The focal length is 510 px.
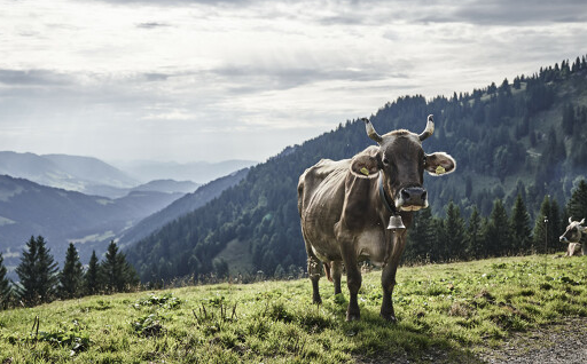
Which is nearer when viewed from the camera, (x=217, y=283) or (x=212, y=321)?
(x=212, y=321)

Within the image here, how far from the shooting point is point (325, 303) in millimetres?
13002

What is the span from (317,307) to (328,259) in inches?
58.9

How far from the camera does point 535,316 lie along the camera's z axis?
12151mm

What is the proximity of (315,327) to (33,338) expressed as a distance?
5321mm

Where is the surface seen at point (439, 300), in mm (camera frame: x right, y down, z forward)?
(3819, 3142, 13727)

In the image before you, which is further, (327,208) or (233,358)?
(327,208)

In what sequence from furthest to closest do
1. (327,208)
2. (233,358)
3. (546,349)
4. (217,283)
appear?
1. (217,283)
2. (327,208)
3. (546,349)
4. (233,358)

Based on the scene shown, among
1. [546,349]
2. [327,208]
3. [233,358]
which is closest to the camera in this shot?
[233,358]

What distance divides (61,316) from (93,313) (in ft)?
3.45

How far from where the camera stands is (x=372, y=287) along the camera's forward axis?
16.5m

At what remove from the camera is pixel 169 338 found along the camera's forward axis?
9.36 m

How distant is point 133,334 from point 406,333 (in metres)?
5.31

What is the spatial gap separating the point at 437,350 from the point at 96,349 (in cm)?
619

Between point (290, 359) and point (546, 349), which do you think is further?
point (546, 349)

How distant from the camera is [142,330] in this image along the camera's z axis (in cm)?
997

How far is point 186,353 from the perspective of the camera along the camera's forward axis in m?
8.55

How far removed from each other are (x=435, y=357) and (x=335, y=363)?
2044 millimetres

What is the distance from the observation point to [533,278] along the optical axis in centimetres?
1681

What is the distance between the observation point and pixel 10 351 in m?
8.11

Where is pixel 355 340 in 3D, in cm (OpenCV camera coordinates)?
(115, 298, 965)

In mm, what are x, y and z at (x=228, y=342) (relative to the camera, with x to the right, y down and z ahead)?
(-1189, 2947, 9241)

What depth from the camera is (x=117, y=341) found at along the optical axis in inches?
355
